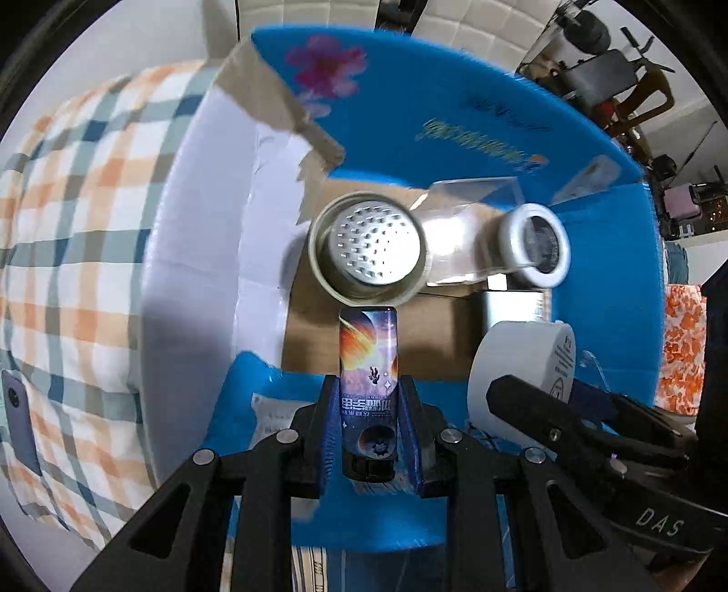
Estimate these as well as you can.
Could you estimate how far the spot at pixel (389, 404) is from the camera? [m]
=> 0.112 metres
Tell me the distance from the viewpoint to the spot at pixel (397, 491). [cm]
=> 11.7 centimetres
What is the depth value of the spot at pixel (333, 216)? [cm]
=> 14.5 centimetres
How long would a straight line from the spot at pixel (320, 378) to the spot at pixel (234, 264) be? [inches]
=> 3.7 inches
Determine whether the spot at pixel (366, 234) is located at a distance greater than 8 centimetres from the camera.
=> yep
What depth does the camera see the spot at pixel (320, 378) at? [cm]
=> 18.4 centimetres
